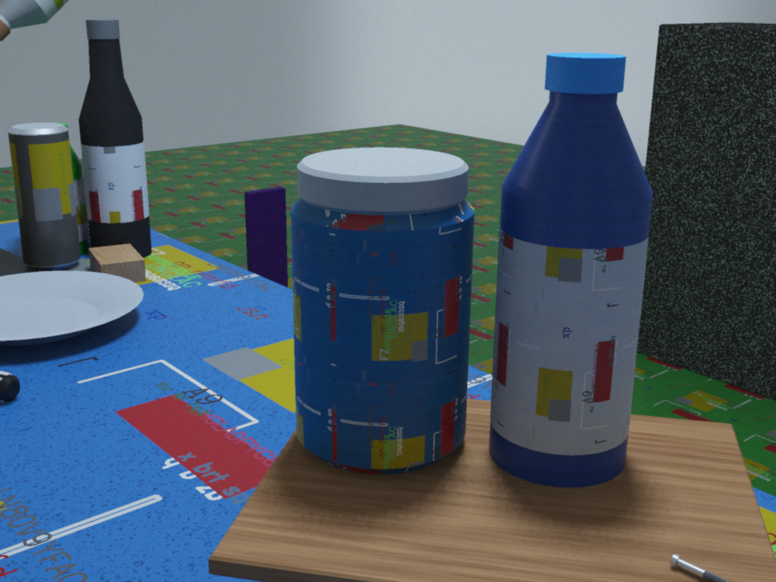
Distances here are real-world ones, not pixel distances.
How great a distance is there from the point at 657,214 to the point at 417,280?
225.6 centimetres

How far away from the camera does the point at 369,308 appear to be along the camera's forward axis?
356 mm

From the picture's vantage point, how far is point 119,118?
2.871ft

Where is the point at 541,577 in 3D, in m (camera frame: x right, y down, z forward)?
(0.053, 0.100, 0.319)

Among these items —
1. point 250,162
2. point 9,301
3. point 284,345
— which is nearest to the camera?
point 284,345

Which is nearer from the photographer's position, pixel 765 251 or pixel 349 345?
pixel 349 345

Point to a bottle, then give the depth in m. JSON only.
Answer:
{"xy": [113, 148], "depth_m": 0.879}

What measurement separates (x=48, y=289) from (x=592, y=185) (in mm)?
586

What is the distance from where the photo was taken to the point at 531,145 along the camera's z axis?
14.02 inches

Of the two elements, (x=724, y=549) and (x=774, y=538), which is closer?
(x=724, y=549)

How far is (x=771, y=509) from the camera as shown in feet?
1.60

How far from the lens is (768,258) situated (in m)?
2.26

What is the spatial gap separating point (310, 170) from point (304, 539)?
5.54 inches

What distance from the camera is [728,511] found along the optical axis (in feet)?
1.18

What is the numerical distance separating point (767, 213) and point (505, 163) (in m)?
3.30

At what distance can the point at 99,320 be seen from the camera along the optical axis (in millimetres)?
714

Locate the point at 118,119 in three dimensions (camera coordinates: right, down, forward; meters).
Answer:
(-0.257, -0.164, 0.875)

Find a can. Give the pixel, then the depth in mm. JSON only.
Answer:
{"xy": [45, 195], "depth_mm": 850}

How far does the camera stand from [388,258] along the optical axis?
1.147 ft
